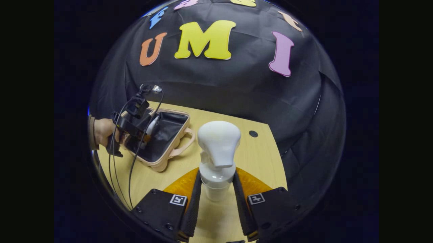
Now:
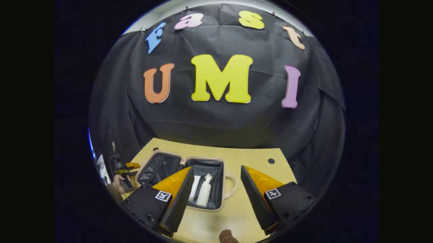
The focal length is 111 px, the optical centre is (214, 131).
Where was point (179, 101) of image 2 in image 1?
[165, 61]
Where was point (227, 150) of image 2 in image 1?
[204, 112]
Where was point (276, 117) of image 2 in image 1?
[263, 81]
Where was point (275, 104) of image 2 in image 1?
[261, 64]
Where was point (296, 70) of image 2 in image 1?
[288, 39]
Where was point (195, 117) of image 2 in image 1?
[177, 75]
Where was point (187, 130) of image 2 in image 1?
[169, 88]
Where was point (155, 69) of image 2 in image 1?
[151, 39]
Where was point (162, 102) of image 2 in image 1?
[151, 63]
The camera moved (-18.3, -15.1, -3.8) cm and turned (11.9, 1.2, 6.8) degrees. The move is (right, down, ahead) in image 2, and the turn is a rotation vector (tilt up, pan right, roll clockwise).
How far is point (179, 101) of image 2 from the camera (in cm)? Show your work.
Match in image 1: (165, 61)
Lens distortion: too large to triangulate
Depth by eye ≈ 70.4 cm
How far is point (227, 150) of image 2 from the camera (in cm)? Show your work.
Match in image 1: (204, 112)
Lens distortion: small
Without the rotation = (204, 112) rotated by (-11.9, -1.2, -6.8) degrees = (201, 137)
Parallax in x = 201 − 227 = -26 px
Pixels from centre = 201 − 214 = -13 px
Depth = (focal length × move right − pixels from centre × move ahead) ÷ parallax = (111 × (-18.3) − (-13) × (-3.8)) ÷ (-26) = (-2031.3 − 49.4) ÷ (-26) = -2080.7 ÷ (-26) = 80.0 cm
